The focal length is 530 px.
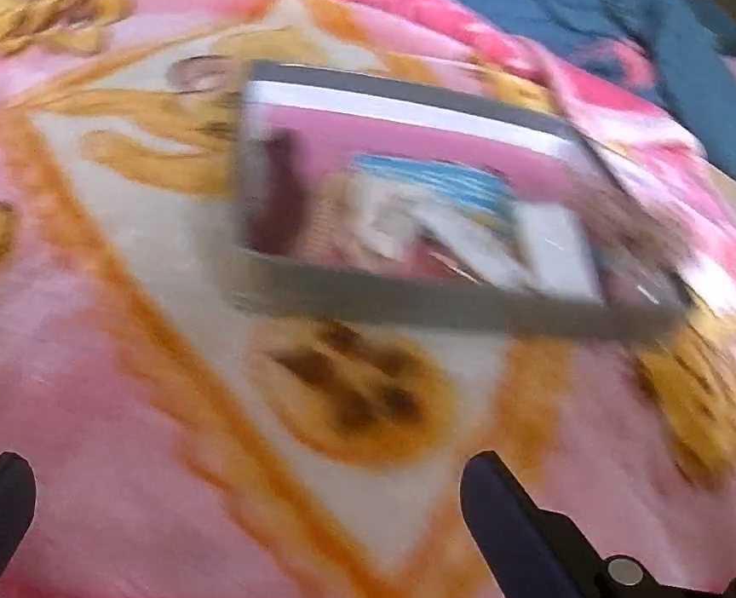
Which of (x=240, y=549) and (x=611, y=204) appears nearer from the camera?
(x=240, y=549)

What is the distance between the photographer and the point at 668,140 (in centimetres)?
57.6

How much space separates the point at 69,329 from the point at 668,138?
26.75 inches

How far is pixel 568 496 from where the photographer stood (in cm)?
22.6

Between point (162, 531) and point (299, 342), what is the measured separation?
0.110m

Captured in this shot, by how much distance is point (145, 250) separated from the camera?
257mm

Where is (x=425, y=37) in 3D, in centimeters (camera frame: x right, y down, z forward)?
(7.9, -29.4, 54.7)

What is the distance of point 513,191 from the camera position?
0.395 m

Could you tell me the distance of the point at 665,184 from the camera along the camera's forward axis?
0.527m

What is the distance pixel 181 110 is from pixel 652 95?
2.219 feet

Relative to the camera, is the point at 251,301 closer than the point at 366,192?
Yes

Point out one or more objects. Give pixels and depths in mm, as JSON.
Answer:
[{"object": "shallow grey tray", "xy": [416, 296], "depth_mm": 253}, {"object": "pink bear blanket", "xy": [42, 370], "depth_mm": 189}]

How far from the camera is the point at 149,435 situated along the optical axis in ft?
0.617

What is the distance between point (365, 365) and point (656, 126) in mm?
557

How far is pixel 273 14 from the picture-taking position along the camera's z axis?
52.7cm

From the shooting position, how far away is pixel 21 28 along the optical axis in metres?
0.392

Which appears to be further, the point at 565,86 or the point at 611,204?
the point at 565,86

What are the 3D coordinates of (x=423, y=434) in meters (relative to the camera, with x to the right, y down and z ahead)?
(0.026, 0.059, 0.227)
